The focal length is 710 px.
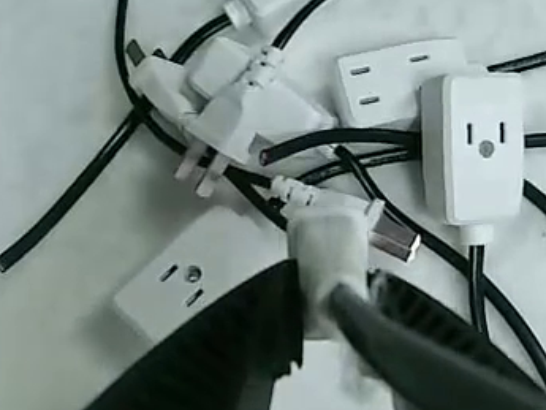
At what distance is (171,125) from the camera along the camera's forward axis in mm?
269

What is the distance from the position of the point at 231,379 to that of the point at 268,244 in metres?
0.15

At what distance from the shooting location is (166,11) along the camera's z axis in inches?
11.26

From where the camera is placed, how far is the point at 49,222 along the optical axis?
263 mm

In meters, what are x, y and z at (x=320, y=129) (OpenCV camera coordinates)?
(0.016, -0.026, 0.248)

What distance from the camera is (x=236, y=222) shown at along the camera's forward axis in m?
0.26

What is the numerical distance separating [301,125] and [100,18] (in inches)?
3.89

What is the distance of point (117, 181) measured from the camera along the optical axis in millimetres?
267

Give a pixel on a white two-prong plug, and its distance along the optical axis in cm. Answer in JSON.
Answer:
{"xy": [329, 247], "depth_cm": 12.8}

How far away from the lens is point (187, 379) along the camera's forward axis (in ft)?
0.33

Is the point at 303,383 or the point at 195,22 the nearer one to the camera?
the point at 303,383

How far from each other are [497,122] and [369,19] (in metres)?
0.07

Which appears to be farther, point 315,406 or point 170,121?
point 170,121

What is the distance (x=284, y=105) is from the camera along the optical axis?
246mm

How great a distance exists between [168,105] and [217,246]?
0.170 ft

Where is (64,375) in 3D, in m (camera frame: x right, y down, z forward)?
(-0.068, 0.056, 0.249)

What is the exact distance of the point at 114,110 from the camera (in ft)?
0.91

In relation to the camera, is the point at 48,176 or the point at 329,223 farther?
the point at 48,176
